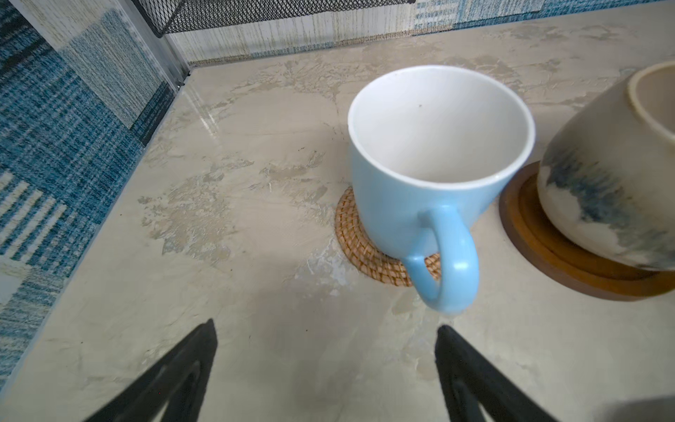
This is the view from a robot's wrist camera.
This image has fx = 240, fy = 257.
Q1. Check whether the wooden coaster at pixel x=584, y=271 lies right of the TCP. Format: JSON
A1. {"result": true}

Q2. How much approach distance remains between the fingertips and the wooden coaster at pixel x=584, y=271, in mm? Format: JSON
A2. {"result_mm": 59}

